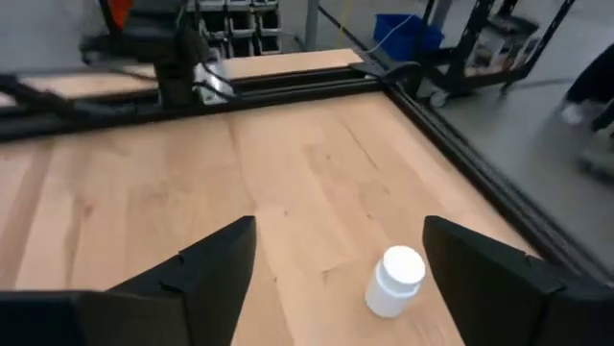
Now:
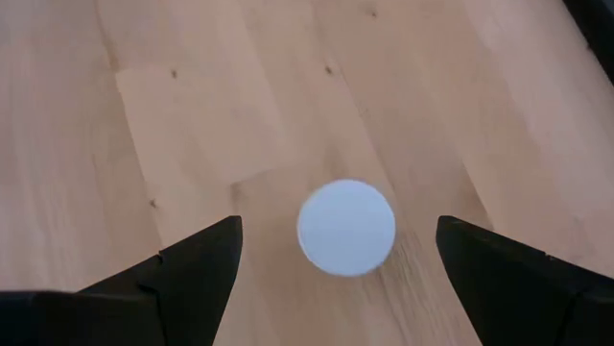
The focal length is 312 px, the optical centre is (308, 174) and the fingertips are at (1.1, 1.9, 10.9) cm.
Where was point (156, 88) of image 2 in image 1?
[276, 220]
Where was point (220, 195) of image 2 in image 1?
[316, 277]
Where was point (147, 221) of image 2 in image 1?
[272, 290]
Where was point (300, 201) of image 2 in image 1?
[363, 281]
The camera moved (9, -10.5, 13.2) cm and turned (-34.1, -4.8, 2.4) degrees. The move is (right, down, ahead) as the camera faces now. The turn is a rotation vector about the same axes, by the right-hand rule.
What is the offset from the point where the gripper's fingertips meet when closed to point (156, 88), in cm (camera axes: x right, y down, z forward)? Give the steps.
Match in image 1: (276, 220)
Lens distortion: small
Corrected for the turn = (276, 220) rotated by (34.1, 4.8, -2.4) degrees = (299, 25)
Disparity in x = 299 - 156 = 143 px
Pixels from centre = 299 - 308 = -9 px
Depth = (focal length * move right - pixels from centre * move ahead) / disparity = (312 * 9 - (-9) * 13.2) / 143 = (2808 - (-118.8)) / 143 = 2926.8 / 143 = 20.5 cm
Right of the camera = (x - centre x) * depth / focal length = (156 - 308) * 20.5 / 312 = -10.0 cm
Down from the camera = (y - centre y) * depth / focal length = (88 - 174) * 20.5 / 312 = -5.7 cm
Offset = (right, down, depth) - fingertips = (-10.0, -5.7, 20.5) - (1.1, 1.9, 10.9) = (-11.1, -7.6, 9.6) cm
If I closed now, would that point be between the fingertips? no
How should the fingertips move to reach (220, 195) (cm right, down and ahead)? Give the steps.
Match in image 1: (316, 277)
Lens distortion: small
Corrected for the turn = (316, 277) rotated by (34.1, 4.8, -2.4) degrees = (343, 85)
Disparity in x = 343 - 220 = 123 px
Pixels from centre = 343 - 308 = 35 px
Depth = (focal length * move right - pixels from centre * move ahead) / disparity = (312 * 9 - 35 * 13.2) / 123 = (2808 - 462) / 123 = 2346 / 123 = 19.1 cm
Right of the camera = (x - centre x) * depth / focal length = (220 - 308) * 19.1 / 312 = -5.4 cm
Down from the camera = (y - centre y) * depth / focal length = (195 - 174) * 19.1 / 312 = 1.3 cm
Offset = (right, down, depth) - fingertips = (-5.4, 1.3, 19.1) - (1.1, 1.9, 10.9) = (-6.5, -0.6, 8.2) cm
If I closed now, would that point be between the fingertips? no
